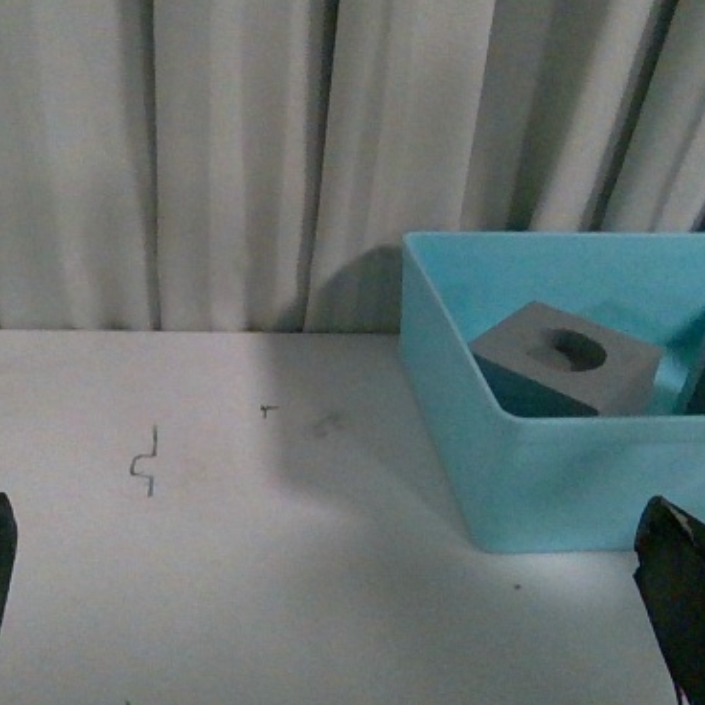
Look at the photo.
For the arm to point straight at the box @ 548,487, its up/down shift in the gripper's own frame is 7.8 in down.
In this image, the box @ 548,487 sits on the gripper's right.
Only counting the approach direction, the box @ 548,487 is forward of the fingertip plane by 9.3 in.
